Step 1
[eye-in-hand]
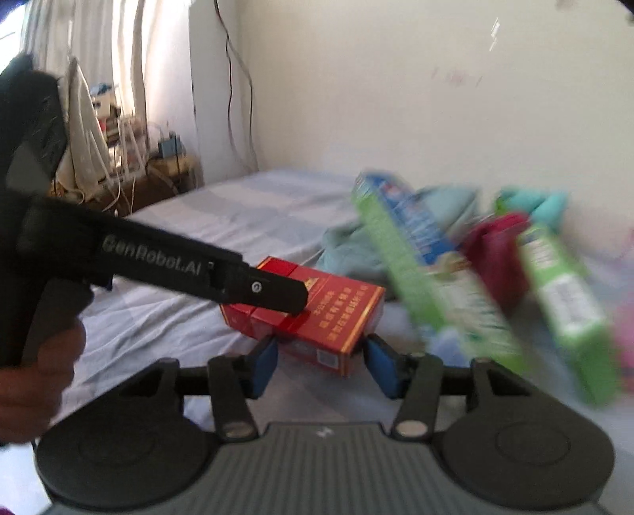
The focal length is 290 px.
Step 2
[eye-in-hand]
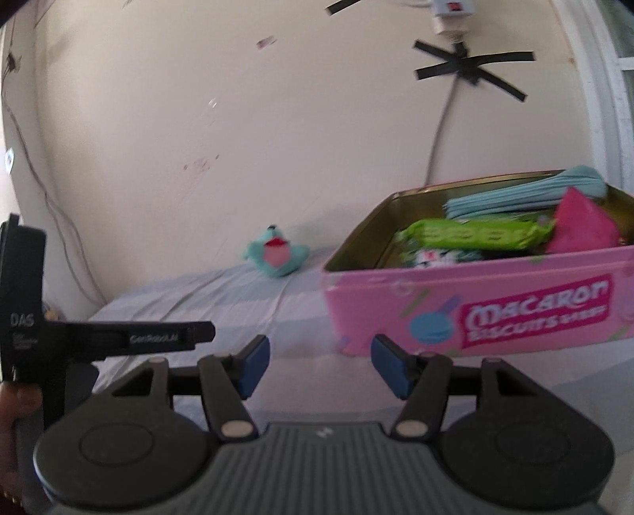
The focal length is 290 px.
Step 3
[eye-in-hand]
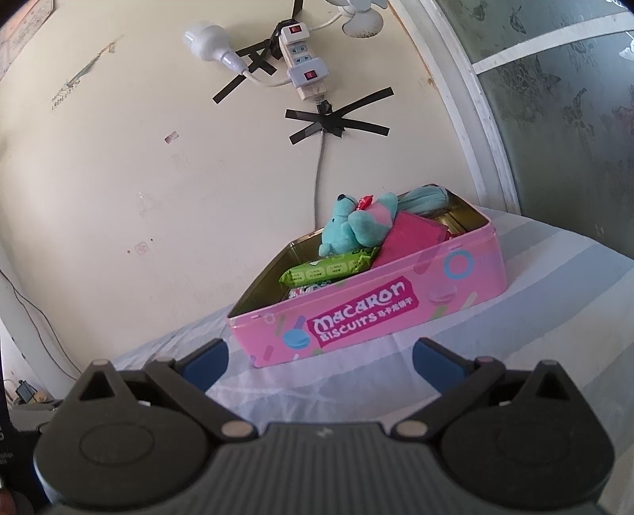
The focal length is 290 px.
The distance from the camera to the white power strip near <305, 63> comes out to 17.0 inches.
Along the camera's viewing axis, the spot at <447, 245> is 9.6 inches out.
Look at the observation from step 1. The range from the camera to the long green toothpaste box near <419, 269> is 6.4 inches.
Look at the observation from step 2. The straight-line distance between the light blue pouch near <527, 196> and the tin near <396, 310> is 7.8 inches.
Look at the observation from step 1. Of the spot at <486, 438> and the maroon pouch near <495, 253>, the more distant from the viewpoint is the maroon pouch near <495, 253>.
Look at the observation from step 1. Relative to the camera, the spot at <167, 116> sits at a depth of 29.4 inches.
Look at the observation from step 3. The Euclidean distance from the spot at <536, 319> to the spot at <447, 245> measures 4.1 inches.
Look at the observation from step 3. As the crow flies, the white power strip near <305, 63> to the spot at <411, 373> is 20.2 inches.
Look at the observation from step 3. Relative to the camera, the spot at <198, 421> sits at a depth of 2.3 inches.
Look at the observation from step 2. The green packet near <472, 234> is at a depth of 8.3 inches.
